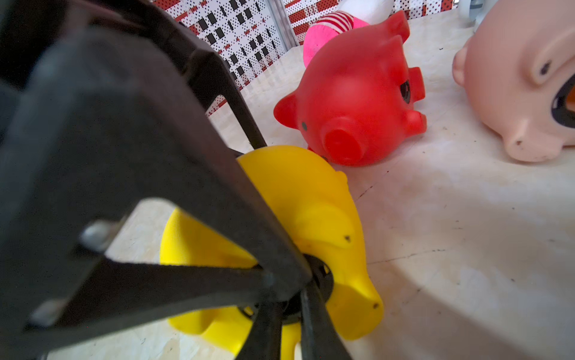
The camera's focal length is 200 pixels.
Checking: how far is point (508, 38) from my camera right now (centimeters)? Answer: The camera is 11.6cm from point (508, 38).
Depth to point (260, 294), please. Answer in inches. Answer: Point (260, 294) sits about 2.8in away.
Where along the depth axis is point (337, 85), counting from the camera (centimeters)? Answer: I'd say 14.8cm.
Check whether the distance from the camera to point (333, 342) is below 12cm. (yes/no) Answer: Yes.
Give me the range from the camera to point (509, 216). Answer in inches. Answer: Maybe 4.9in.
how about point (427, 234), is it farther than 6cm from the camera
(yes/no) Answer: Yes.
